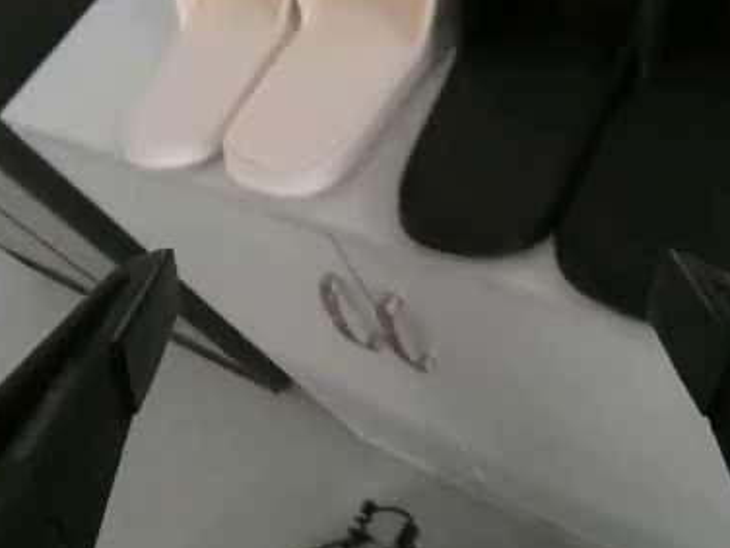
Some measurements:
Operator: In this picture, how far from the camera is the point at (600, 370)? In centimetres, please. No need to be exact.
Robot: 39
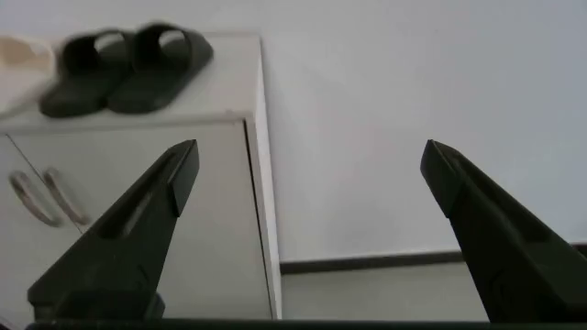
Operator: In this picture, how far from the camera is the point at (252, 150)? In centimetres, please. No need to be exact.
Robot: 39
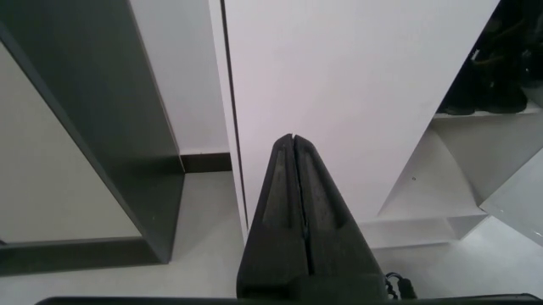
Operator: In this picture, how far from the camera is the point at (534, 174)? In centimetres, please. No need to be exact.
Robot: 44
